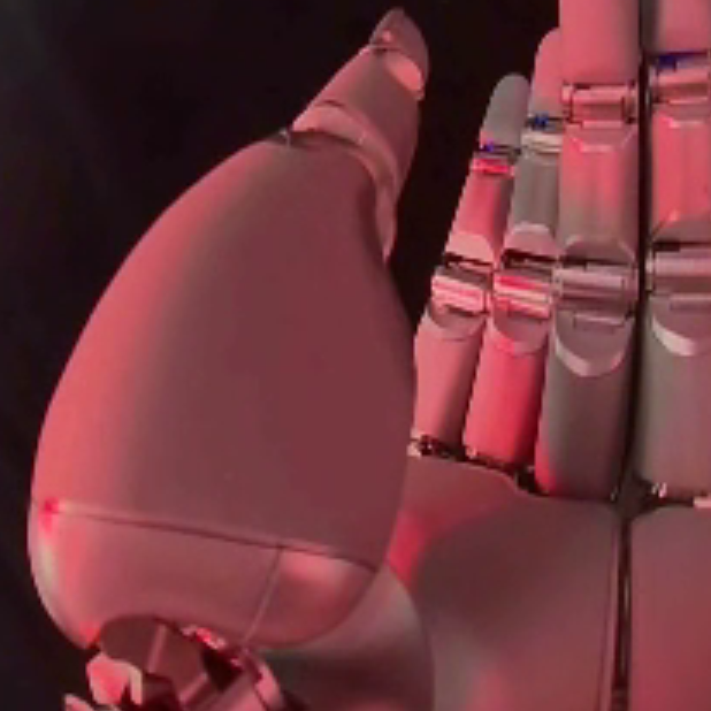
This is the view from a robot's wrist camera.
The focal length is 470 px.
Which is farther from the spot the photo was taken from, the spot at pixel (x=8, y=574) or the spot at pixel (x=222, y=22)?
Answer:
The spot at pixel (x=8, y=574).
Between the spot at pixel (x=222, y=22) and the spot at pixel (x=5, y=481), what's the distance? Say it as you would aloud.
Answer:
Thirty inches.
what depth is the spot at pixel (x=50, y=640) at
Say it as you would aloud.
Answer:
Twenty-nine inches.
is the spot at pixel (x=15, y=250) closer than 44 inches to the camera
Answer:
Yes.
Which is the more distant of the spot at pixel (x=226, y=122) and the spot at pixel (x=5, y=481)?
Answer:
The spot at pixel (x=5, y=481).
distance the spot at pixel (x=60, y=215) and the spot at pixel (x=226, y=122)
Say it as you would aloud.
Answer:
Thirteen inches.
